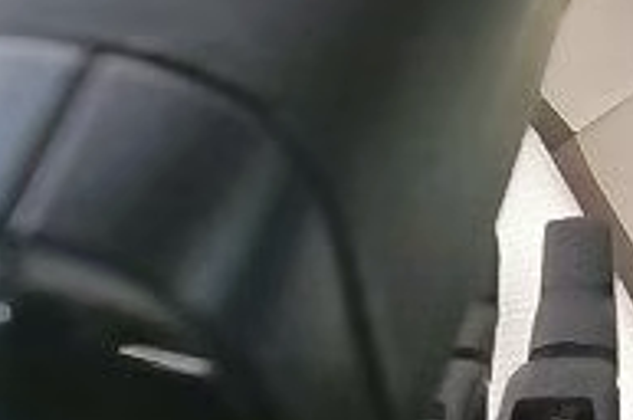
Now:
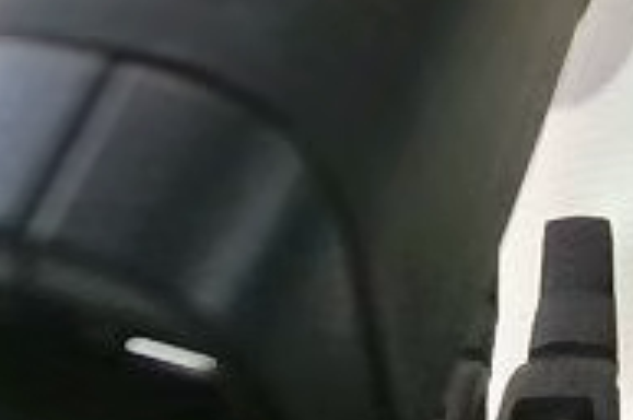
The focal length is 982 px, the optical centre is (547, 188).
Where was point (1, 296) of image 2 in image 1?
on the gripper
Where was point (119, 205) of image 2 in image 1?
on the gripper
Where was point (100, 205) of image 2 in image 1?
on the gripper
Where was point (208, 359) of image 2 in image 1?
on the gripper
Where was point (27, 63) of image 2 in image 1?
on the gripper
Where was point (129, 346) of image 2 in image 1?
on the gripper
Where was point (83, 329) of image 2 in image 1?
on the gripper
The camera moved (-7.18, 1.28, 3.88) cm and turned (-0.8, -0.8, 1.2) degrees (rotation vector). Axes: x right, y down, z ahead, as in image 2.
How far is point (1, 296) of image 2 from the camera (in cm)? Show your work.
Same point in image 1: it moves with the camera, so can't triangulate
Depth ≈ 5.0 cm
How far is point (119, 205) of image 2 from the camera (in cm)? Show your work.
Same point in image 1: it moves with the camera, so can't triangulate
Depth ≈ 5.0 cm
